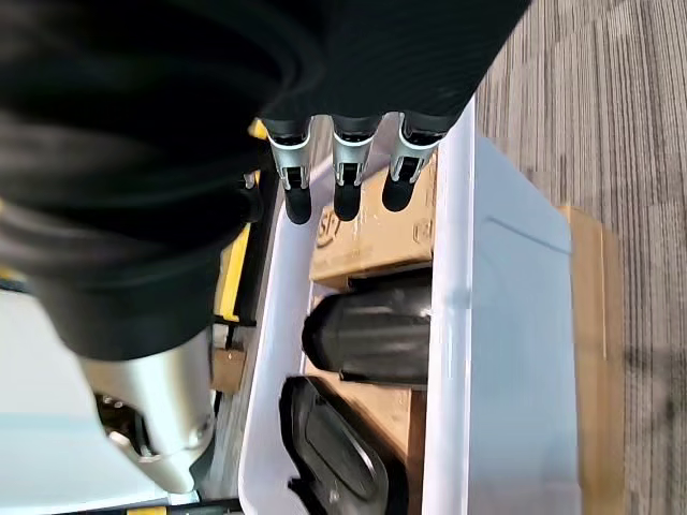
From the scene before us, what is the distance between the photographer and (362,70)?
0.069 m

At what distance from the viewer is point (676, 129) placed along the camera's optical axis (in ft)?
1.927

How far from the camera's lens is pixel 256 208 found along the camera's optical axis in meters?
0.073

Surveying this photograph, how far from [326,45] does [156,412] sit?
3.51 inches

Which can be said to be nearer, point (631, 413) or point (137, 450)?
point (137, 450)

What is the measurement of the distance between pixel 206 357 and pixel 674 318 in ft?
2.507

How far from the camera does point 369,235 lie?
1.430 ft

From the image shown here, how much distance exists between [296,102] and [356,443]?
1.288 ft

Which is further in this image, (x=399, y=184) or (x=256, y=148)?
(x=399, y=184)

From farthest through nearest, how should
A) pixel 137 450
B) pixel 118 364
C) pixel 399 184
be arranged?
pixel 399 184
pixel 137 450
pixel 118 364

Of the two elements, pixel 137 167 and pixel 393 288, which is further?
pixel 393 288

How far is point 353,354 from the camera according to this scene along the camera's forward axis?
0.457 meters

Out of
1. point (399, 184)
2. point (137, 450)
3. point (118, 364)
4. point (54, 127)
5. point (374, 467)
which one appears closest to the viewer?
point (54, 127)

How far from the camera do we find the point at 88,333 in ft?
0.203

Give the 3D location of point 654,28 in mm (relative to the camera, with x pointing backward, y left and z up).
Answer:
(-635, -633, 476)

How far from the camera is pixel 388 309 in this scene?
0.423 m

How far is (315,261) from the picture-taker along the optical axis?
535 millimetres

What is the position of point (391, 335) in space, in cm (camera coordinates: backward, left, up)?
(-41.0, -7.8, -7.4)

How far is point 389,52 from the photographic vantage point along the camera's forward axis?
6.5 centimetres

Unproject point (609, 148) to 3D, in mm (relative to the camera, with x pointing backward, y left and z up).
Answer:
(-677, -563, 251)

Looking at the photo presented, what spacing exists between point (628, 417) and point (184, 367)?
2.551 ft

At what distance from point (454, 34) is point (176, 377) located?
0.299ft

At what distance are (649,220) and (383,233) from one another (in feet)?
1.779
